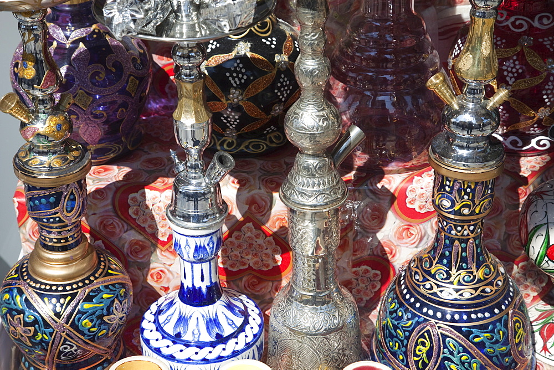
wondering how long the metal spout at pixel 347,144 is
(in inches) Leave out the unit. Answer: 1.8
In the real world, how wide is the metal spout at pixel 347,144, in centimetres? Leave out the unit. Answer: 1.8
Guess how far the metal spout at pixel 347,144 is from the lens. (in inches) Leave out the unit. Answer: 44.6
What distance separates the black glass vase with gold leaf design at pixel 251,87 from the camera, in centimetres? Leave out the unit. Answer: 126.6
